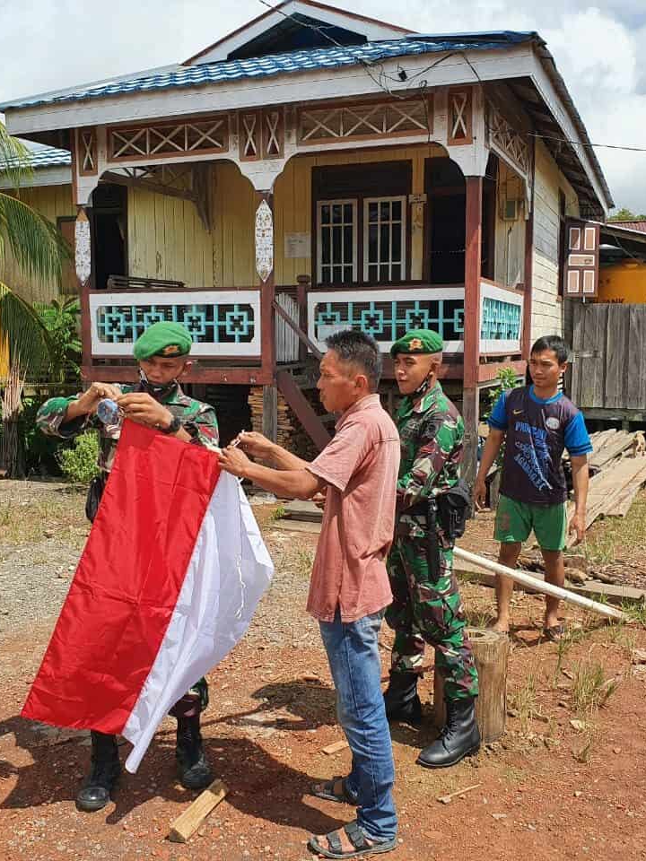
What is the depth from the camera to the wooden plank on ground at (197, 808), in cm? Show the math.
Edges: (225, 784), (170, 840)
Real size across the line of sight ≈ 29.6 cm
Size in pixels = √((225 - 170)² + (840 - 784)²) = 78 px
Focal length ≈ 840 px
Distance from the camera = focal length · real size / size in pixels = 840 · 29.6 / 78 = 318.8 cm
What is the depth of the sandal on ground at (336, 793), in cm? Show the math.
Edges: (309, 791), (357, 800)
Real size across the line of sight ≈ 19.5 cm
Size in pixels = √((357 - 309)² + (800 - 791)²) = 49 px
Distance from the camera = focal length · real size / size in pixels = 840 · 19.5 / 49 = 334.3 cm
